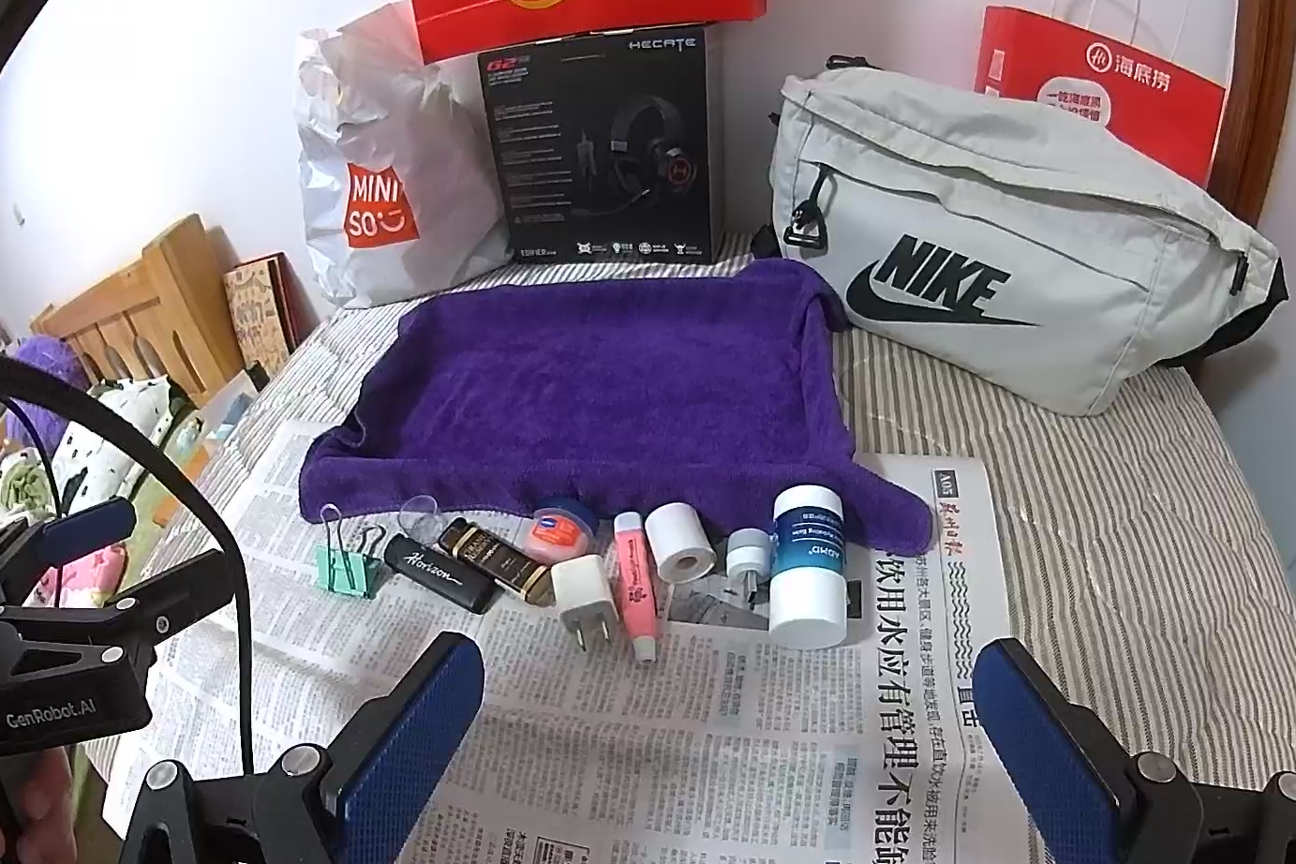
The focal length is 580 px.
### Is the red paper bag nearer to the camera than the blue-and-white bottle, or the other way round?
The blue-and-white bottle.

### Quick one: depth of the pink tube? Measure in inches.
11.1 inches.

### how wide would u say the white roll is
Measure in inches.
1.1 inches.

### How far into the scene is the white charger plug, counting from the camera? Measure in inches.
10.3 inches.

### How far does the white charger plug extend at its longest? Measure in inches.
1.8 inches.

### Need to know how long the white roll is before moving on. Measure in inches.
1.6 inches.

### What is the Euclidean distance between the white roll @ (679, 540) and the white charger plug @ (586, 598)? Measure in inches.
2.1 inches.

